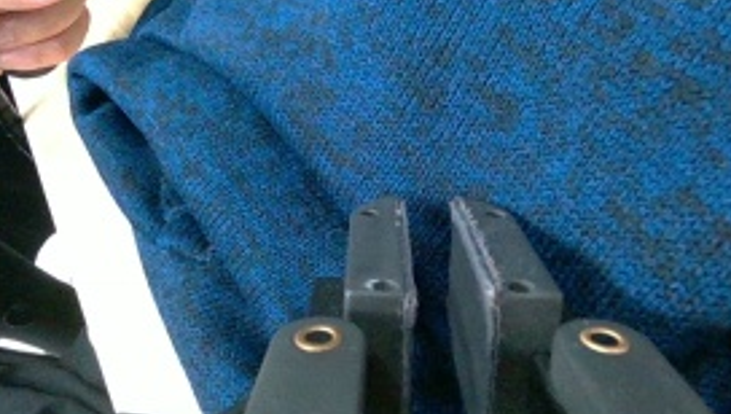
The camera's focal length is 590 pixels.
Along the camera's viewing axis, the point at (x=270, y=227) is 12.8 cm out.
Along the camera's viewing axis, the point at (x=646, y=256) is 8.1 cm out.
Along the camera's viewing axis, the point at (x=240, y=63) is 17.2 cm out.
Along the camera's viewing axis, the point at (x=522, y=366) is 7.2 cm out.
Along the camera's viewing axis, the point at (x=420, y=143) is 11.7 cm out.
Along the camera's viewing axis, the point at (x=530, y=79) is 9.8 cm out.
